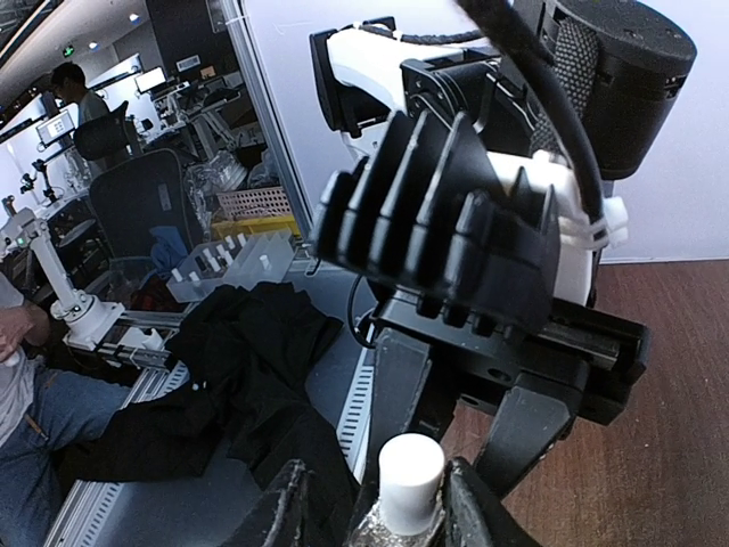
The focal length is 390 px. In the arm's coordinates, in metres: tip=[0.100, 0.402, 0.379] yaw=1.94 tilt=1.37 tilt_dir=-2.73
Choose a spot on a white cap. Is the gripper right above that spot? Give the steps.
White cap: pixel (411, 458)
Spot straight below the gripper: (386, 497)
Offset right in the picture ≈ 0.010 m
Offset up in the picture ≈ -0.001 m
Picture right, in the arm's axes = (cos(yaw), sin(yaw)) = (cos(1.94), sin(1.94)) = (-0.361, 0.933)
Picture up, in the arm's axes = (-sin(yaw), cos(yaw)) = (-0.933, -0.361)
Move = offset right × picture right + offset up × picture up = 0.010 × (-0.361, 0.933) + (-0.001) × (-0.933, -0.361) = (-0.003, 0.010) m
Target = tip + move = (0.100, 0.402) + (-0.003, 0.010) = (0.097, 0.412) m
Distance to move = √((-0.003)² + 0.010²) = 0.010 m
Lined up (within 0.02 m)? 0.010 < 0.02, so yes
